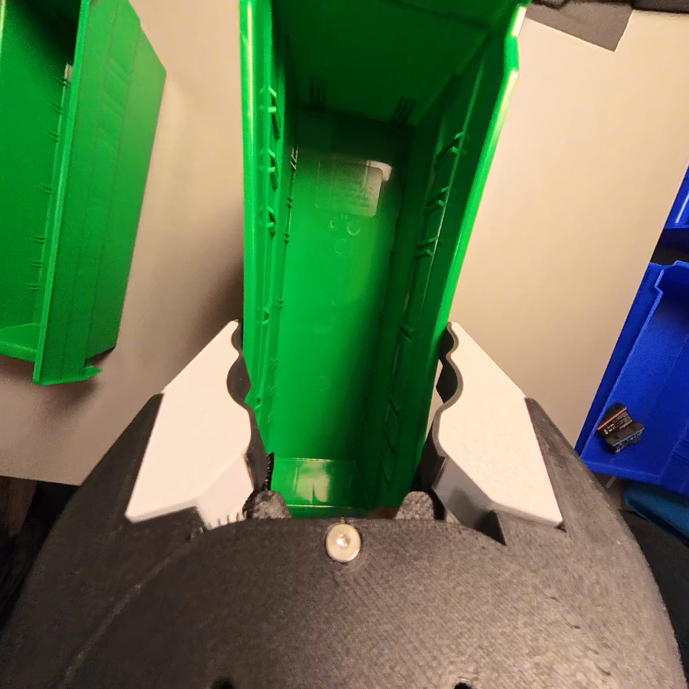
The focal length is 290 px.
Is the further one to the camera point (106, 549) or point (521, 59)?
point (521, 59)

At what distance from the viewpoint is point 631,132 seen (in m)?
0.301

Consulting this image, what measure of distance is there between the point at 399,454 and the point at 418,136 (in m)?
0.198

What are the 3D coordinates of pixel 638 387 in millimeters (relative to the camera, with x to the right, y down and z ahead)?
(471, 68, 463)

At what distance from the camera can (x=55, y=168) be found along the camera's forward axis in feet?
0.873

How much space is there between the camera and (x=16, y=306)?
0.887 ft

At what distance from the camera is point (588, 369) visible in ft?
1.155

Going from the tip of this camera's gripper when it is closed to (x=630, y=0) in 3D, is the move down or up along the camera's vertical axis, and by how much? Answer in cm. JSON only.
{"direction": "up", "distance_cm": 31.3}

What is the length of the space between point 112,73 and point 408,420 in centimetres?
30.5

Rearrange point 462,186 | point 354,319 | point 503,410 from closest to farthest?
point 503,410, point 462,186, point 354,319

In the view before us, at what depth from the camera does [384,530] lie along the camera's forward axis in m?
0.052

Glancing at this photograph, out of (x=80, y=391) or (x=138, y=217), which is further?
(x=80, y=391)

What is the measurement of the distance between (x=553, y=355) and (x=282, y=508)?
387 millimetres

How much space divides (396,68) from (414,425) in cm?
18.7

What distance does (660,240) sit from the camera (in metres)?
0.411

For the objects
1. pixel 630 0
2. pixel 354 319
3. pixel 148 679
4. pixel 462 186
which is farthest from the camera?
pixel 630 0

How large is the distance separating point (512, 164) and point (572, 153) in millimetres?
65

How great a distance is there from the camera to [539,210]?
0.310 meters

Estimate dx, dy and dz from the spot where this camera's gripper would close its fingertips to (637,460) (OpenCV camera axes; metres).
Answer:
(0.483, 0.206, 0.323)

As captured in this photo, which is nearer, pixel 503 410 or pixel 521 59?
pixel 503 410

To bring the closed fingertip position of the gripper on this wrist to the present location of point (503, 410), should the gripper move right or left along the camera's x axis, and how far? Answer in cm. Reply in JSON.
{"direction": "right", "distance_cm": 4.7}

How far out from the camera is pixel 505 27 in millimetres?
113

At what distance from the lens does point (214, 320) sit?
0.308m

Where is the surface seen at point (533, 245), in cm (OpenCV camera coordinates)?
(20.8, -10.8, 31.7)

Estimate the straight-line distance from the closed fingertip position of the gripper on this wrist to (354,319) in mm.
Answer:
67

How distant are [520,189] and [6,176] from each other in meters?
0.465

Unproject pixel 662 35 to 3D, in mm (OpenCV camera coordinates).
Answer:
(314, -306, 286)
